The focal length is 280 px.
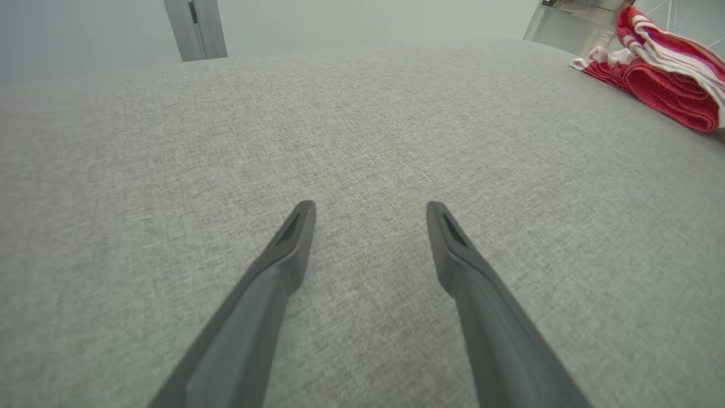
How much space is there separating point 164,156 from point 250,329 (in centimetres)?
10.6

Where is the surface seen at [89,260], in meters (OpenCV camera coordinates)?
(-0.093, 0.022, 0.089)

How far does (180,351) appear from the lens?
0.248 ft

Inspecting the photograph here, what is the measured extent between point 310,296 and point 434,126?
0.13m

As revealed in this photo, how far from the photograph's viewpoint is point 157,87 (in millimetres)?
178

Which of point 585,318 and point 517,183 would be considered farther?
point 517,183

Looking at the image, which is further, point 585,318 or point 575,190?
point 575,190

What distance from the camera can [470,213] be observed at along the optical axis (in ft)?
0.42

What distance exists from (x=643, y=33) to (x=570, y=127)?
0.17 meters

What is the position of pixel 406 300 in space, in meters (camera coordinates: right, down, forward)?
(0.015, 0.037, 0.095)

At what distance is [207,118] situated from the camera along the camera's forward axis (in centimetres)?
15.5

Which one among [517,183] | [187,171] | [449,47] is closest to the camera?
[187,171]

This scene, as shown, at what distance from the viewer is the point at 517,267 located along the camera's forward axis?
0.366 feet

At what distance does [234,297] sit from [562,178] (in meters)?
0.18

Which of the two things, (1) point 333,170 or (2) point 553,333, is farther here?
(1) point 333,170

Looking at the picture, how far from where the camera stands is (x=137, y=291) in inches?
3.33

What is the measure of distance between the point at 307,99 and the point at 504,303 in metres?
0.16

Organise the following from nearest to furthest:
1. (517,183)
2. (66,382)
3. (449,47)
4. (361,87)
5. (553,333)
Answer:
(66,382)
(553,333)
(517,183)
(361,87)
(449,47)

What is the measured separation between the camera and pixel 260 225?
0.11m

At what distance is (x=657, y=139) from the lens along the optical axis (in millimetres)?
226

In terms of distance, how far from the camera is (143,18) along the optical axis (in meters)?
0.40

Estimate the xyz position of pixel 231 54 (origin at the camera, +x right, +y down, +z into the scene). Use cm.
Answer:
(-24.4, -25.9, 50.3)

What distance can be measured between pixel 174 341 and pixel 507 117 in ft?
0.74
